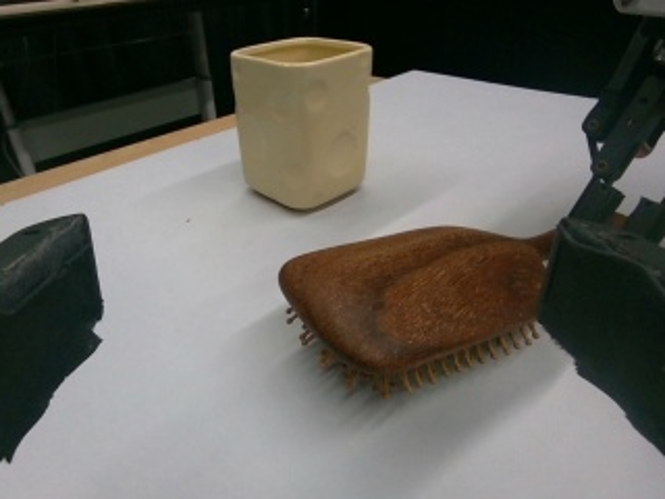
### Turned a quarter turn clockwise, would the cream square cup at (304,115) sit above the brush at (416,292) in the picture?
Yes.

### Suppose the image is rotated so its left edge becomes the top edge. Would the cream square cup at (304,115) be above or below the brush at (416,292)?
Above.

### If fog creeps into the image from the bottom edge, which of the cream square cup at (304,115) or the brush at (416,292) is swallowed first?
The brush.

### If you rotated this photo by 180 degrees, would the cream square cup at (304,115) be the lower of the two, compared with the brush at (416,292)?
Yes.

